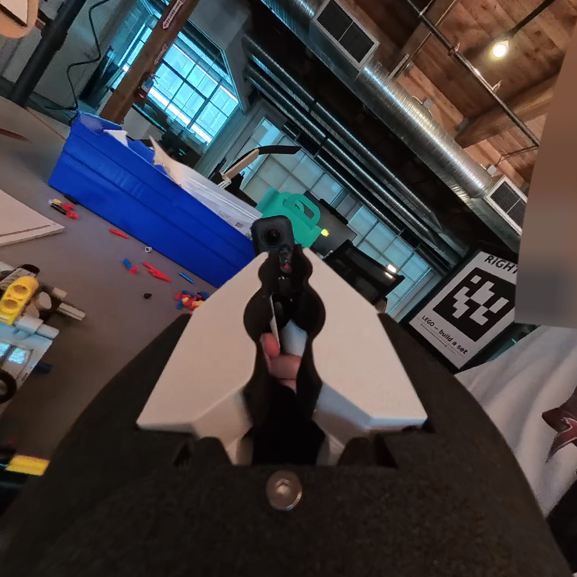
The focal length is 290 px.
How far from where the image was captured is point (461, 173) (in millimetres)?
3409

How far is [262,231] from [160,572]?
28.9 centimetres

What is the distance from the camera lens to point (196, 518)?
4.6 centimetres

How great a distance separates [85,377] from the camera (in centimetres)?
18.3

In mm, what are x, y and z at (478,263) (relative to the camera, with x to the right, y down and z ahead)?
(480, -65, 735)

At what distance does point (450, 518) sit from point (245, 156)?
1567 mm

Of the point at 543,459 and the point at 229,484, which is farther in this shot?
the point at 543,459

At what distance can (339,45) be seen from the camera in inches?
115.23

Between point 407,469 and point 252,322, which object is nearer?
point 407,469

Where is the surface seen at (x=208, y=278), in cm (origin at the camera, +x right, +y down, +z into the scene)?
(-13.4, -1.7, 47.7)

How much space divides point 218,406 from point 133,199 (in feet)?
1.35

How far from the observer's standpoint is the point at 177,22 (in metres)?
3.49

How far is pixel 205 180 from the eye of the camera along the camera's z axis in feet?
1.41

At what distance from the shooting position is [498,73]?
296.6 centimetres

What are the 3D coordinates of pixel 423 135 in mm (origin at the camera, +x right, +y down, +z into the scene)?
(1535, -1750, 3308)

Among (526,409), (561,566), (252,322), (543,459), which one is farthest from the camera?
(526,409)

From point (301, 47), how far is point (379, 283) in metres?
4.96

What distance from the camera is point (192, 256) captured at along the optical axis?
453 mm

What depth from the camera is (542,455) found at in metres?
0.24

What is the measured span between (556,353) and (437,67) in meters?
4.33

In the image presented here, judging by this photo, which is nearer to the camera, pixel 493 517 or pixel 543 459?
pixel 493 517

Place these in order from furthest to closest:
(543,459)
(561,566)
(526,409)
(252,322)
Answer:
(526,409), (543,459), (252,322), (561,566)

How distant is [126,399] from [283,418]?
0.626ft
